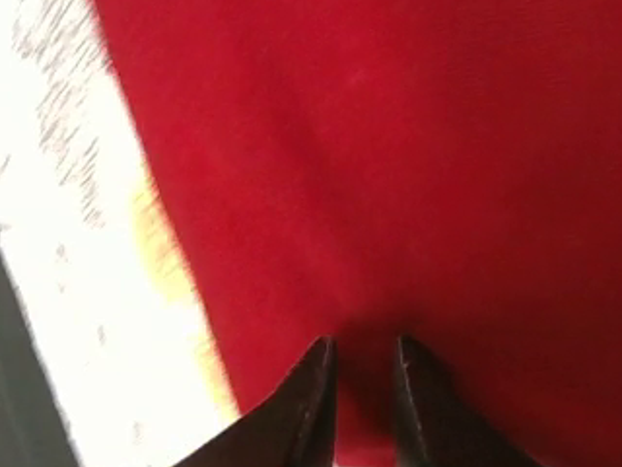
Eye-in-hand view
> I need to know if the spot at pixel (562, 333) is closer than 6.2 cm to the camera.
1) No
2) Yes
1) No
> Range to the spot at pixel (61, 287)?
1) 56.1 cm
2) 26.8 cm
2) 26.8 cm
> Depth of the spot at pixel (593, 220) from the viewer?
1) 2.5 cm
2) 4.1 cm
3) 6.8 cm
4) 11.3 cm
4) 11.3 cm
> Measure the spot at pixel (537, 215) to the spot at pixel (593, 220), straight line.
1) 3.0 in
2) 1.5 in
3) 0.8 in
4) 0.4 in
4) 0.4 in
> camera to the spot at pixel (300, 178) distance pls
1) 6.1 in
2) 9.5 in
1) 6.1 in
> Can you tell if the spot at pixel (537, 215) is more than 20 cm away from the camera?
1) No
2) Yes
1) No
